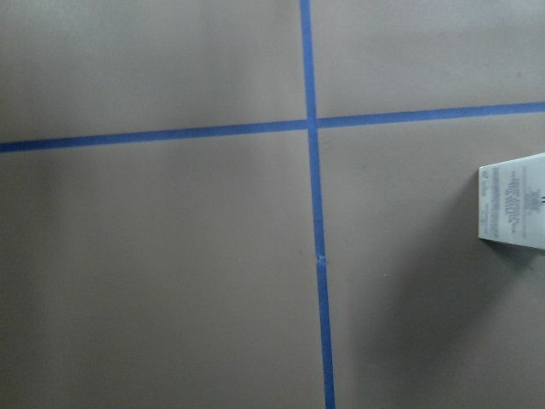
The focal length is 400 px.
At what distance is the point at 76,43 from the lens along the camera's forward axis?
0.392 metres

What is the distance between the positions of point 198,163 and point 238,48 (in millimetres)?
119

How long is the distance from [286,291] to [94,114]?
0.851 ft

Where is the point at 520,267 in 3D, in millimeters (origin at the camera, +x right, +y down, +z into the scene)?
(243, 60, 387)

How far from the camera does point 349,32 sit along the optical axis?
0.386m

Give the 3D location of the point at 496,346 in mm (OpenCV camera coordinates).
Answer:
(220, 138, 390)

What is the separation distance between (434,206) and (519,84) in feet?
0.472

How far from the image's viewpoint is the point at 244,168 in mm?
391

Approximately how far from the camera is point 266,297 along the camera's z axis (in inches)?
15.51

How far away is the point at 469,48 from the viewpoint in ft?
1.259

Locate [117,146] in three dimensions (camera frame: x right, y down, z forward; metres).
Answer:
(-0.154, -0.059, 0.394)

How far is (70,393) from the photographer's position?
401mm

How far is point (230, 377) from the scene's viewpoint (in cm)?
39.7

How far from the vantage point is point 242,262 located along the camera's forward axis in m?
0.394

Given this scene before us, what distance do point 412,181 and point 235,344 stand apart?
9.39 inches

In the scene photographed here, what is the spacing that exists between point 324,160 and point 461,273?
174mm

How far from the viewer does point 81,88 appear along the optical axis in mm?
393

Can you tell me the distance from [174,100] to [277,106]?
0.334ft
